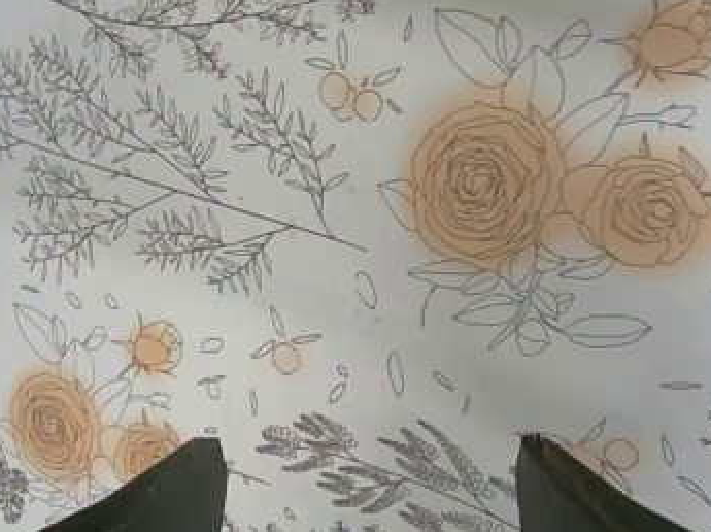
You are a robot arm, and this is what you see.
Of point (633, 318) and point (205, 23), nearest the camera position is point (633, 318).
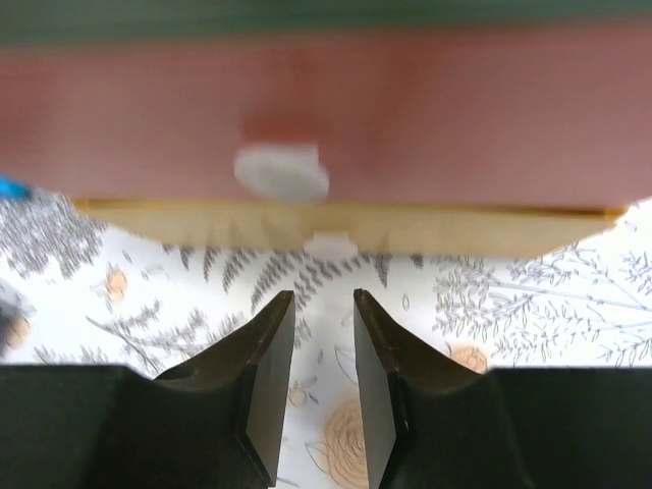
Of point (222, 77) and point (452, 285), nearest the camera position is point (222, 77).
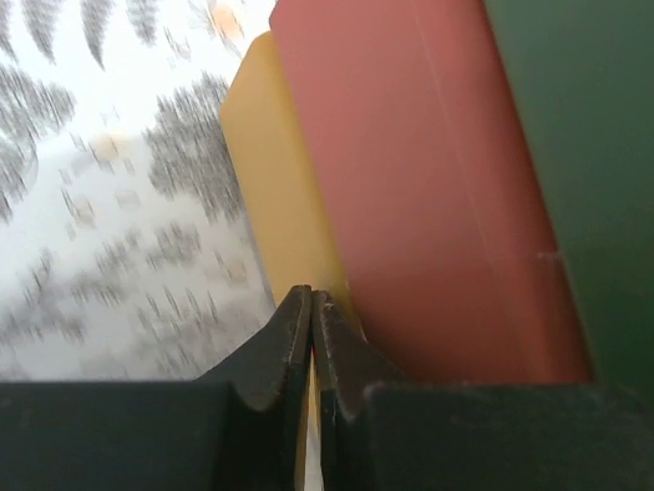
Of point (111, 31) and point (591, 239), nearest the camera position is point (591, 239).
